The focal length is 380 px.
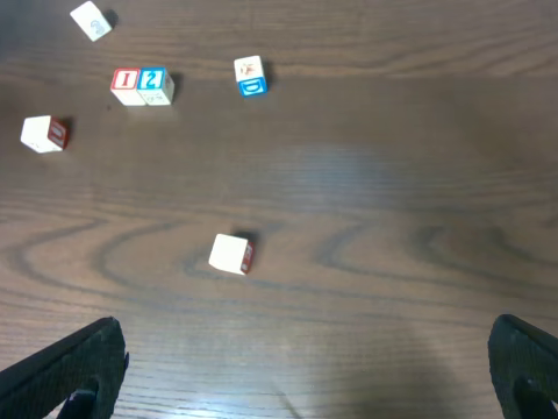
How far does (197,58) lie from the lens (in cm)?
47.5

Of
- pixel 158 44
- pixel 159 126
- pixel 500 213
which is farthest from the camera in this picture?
pixel 158 44

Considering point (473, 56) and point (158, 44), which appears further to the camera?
point (158, 44)

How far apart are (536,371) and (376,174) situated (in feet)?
1.096

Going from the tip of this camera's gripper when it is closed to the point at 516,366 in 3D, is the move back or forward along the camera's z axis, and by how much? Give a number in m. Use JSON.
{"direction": "back", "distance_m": 0.017}

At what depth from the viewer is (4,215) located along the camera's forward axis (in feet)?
1.438

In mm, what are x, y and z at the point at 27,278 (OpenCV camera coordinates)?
(-263, 73, 409)

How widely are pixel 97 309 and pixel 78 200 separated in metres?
0.125

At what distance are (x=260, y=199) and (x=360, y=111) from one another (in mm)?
151

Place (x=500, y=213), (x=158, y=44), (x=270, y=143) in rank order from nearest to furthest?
(x=500, y=213) → (x=270, y=143) → (x=158, y=44)

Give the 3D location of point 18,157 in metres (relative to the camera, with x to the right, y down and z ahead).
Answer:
(-0.308, -0.061, 0.461)

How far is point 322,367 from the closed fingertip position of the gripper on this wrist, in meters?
0.270

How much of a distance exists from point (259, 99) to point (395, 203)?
19.7cm

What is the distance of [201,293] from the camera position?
37.8 centimetres

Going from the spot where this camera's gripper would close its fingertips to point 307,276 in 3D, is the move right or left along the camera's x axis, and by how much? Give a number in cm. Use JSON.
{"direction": "right", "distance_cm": 2.3}

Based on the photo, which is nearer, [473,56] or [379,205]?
[379,205]

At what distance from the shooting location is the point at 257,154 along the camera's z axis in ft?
1.377

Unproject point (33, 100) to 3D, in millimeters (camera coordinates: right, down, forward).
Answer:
(-308, -137, 488)

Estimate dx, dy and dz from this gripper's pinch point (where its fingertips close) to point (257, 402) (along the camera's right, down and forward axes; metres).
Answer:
(-0.024, 0.138, 0.244)

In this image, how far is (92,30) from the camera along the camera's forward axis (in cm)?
49.7

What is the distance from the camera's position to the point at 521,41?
0.422 metres

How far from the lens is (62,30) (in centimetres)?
52.1

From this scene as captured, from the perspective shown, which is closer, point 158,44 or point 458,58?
point 458,58

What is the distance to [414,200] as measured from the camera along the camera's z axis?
378 mm

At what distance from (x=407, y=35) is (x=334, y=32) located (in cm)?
8.9

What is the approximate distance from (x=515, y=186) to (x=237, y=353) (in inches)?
12.61

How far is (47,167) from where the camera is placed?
452mm
